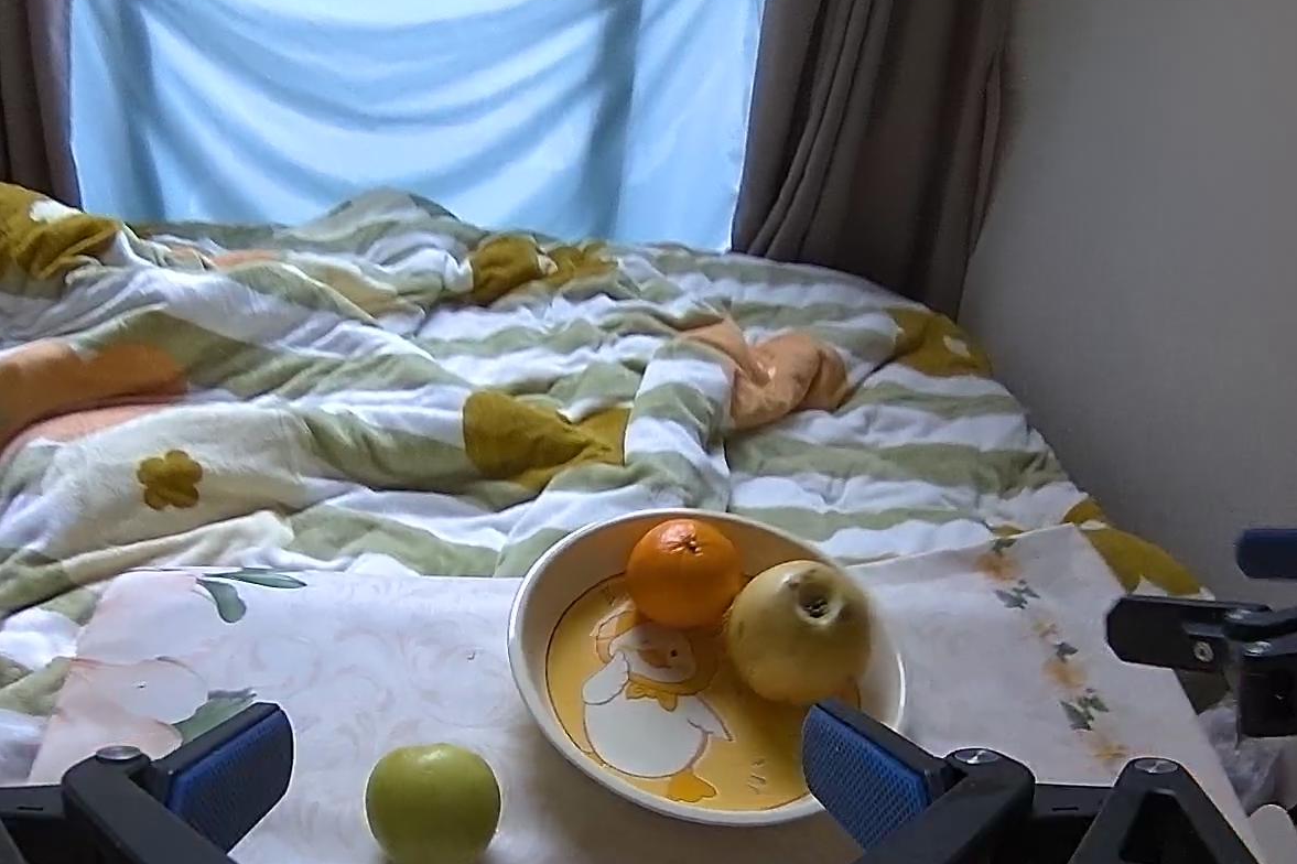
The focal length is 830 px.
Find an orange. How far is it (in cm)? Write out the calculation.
Location: (685, 573)
Endpoints: (656, 624), (712, 524)
Apparent span = √((712 - 656)² + (624 - 524)²) = 115 px
Actual span ≈ 5.8 cm
Depth = focal length · actual span / apparent span = 830 · 5.8 / 115 = 41.9 cm
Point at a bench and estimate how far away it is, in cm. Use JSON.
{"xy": [348, 657], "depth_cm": 40.0}
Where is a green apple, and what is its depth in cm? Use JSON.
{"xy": [434, 806], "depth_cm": 29.5}
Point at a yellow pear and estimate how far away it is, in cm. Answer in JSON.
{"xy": [799, 645], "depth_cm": 35.9}
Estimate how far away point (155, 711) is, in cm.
36.0
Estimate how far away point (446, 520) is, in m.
0.77
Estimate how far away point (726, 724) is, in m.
0.38
